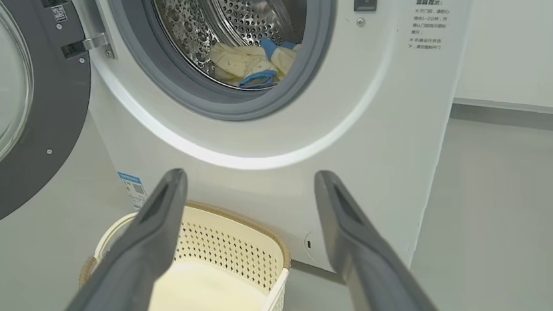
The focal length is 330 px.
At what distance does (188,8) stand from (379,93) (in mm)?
454

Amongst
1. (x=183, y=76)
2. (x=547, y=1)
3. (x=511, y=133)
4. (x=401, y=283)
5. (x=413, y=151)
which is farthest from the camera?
(x=511, y=133)

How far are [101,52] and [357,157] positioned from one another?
384mm

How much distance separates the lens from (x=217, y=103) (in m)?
0.446

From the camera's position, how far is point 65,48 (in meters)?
0.398

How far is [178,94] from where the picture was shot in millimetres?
456

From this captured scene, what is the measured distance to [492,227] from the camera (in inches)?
25.24

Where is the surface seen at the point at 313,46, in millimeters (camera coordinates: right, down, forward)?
(38, -113, 347)

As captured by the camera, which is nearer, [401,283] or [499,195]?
[401,283]

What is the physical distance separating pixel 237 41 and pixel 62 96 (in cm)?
33.9

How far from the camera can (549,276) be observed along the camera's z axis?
1.813ft

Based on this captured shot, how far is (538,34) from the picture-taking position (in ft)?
2.495

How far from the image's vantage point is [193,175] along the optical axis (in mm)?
521

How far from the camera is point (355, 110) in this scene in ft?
1.217

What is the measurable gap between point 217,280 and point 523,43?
0.825m

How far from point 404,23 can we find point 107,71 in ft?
1.320

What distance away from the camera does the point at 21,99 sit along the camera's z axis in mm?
365

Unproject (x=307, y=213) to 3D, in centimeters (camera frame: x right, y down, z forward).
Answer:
(4.2, 8.3, 47.9)

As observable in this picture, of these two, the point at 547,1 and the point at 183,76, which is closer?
the point at 183,76

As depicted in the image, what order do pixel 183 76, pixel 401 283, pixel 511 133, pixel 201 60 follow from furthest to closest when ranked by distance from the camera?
pixel 511 133 > pixel 201 60 > pixel 183 76 > pixel 401 283

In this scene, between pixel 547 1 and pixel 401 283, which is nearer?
pixel 401 283

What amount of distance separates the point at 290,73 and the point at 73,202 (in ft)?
2.119

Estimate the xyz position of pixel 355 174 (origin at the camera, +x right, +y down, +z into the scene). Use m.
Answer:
(0.092, 0.022, 0.410)
